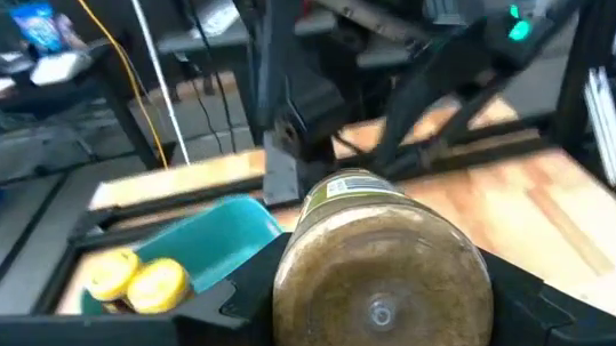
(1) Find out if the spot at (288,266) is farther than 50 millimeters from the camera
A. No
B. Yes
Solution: B. Yes
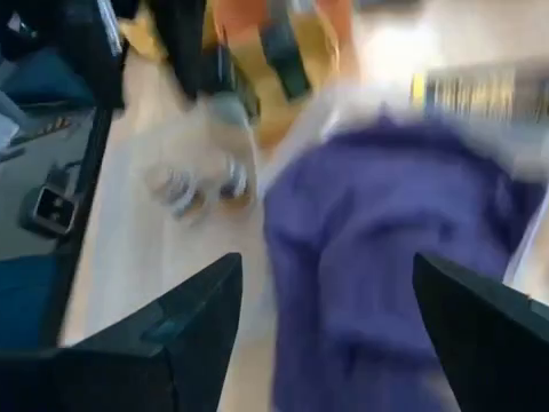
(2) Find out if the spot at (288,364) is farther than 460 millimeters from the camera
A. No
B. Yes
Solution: A. No
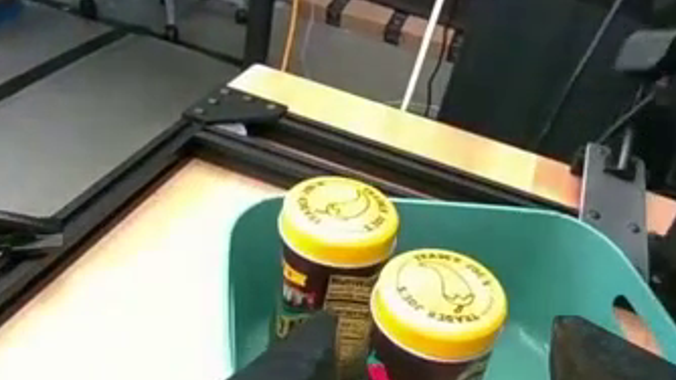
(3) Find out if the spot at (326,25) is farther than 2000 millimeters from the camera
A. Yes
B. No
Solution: A. Yes
